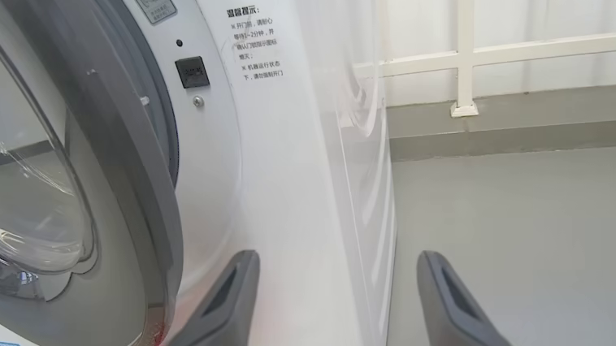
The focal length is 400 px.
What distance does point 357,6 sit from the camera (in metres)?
0.44

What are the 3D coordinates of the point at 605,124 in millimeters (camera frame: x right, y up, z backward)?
(654, 107, -845)

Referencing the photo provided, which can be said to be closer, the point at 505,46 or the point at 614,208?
the point at 614,208

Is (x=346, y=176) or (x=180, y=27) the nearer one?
(x=180, y=27)

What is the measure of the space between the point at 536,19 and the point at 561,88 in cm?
21.2

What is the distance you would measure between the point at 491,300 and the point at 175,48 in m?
0.55

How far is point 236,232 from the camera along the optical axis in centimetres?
34.2

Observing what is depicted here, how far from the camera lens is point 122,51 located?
0.976 feet

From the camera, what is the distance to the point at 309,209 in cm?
31.3

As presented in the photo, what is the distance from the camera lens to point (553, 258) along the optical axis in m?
0.63

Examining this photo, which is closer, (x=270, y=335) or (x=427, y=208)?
(x=270, y=335)

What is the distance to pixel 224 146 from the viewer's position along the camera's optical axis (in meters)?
0.32

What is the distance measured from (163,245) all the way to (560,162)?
89.0 cm

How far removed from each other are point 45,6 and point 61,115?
0.157 ft

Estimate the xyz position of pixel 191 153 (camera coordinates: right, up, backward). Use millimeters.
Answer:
(-96, 15, -334)

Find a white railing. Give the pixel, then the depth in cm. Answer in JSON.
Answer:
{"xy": [577, 40], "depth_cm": 88.5}

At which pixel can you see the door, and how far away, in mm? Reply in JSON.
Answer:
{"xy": [131, 215], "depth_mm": 217}

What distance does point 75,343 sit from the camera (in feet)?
1.17

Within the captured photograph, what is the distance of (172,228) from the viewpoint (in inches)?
9.37
